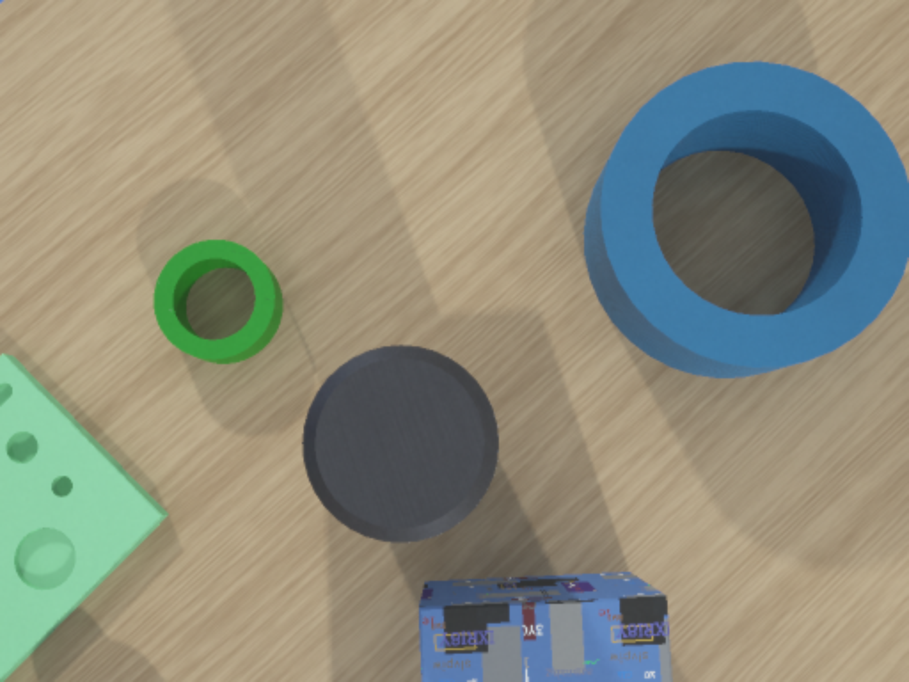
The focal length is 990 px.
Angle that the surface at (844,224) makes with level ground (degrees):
90
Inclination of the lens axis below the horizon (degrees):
83
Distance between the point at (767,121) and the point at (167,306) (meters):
0.24
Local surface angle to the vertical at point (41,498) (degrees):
90
